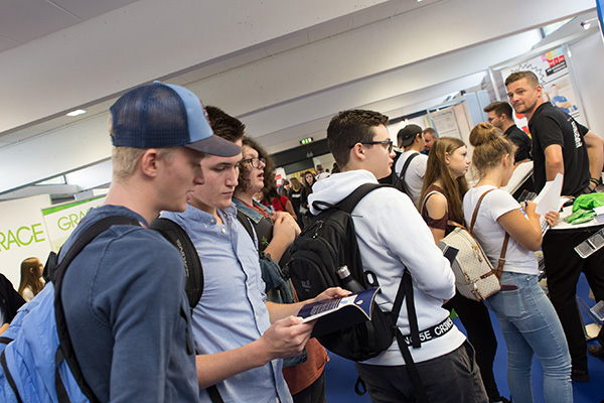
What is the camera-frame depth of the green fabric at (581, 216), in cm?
237.9
